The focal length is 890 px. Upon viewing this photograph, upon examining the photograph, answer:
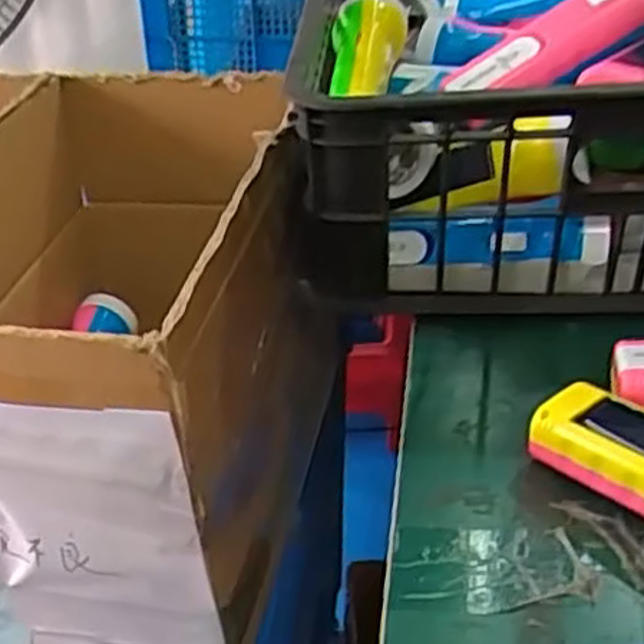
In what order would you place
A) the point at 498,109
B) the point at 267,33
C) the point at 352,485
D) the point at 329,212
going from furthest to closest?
the point at 267,33 → the point at 352,485 → the point at 329,212 → the point at 498,109

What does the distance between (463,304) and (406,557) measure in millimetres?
198

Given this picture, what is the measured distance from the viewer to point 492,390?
1.656 feet

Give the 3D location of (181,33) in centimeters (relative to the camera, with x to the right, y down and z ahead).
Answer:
(-24.8, -49.6, 162.1)

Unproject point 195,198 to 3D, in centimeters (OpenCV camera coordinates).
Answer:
(-10.6, -10.1, 75.3)

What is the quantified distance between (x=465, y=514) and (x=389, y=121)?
0.205 metres

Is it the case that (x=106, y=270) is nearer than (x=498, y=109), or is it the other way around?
(x=498, y=109)

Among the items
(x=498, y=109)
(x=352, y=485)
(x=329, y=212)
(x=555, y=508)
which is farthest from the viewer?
(x=352, y=485)

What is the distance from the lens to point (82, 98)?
2.372ft

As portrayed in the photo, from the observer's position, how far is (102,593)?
0.498 meters

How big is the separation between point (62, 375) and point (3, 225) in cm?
30.5

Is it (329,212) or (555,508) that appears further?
(329,212)

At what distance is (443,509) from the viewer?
0.423 meters

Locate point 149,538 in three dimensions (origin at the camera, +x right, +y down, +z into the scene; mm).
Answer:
(-92, 116, 464)

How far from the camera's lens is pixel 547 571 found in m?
0.388

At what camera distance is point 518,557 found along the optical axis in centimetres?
39.6

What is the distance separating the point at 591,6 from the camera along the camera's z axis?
0.568 m

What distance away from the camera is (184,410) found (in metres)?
0.420

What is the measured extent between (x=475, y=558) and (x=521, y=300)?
7.79 inches

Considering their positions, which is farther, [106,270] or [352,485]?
[352,485]

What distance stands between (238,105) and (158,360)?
0.338 m

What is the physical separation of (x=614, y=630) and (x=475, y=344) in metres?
0.208

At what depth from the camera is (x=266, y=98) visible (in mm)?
674
